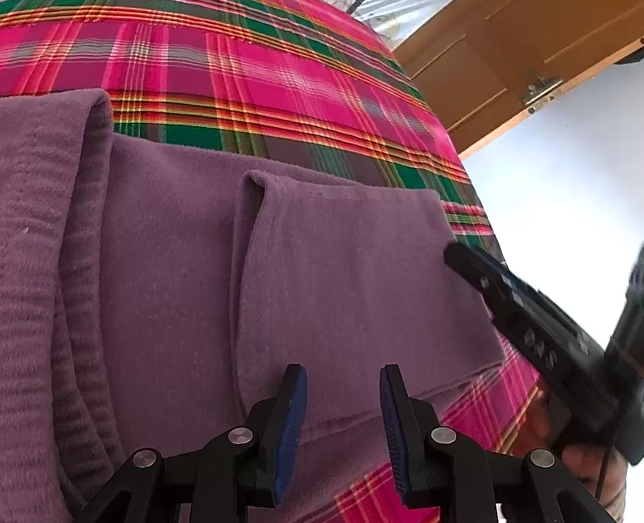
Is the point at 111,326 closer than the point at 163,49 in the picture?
Yes

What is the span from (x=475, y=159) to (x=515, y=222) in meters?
0.357

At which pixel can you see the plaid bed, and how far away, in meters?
(223, 64), 0.211 meters

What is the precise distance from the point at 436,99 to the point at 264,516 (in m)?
1.517

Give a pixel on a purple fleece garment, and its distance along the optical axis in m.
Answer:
(181, 286), 0.114 m

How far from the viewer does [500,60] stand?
0.982 m

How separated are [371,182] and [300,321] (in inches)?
6.04

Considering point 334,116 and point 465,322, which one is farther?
point 334,116

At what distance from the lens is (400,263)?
18.2 centimetres

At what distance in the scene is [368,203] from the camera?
181 mm

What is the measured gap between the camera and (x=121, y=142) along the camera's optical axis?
113 millimetres

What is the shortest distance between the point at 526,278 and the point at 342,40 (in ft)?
3.830

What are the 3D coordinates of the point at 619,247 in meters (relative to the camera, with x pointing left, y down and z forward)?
(-1.074, -0.084, 0.817)

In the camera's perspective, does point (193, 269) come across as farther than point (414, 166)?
No

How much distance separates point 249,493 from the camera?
0.062 meters

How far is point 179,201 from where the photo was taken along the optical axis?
12.4cm

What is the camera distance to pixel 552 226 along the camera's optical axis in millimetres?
1053

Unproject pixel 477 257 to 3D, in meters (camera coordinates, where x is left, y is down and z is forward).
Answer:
(-0.097, -0.004, 0.189)

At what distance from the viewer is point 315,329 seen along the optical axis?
0.135 m
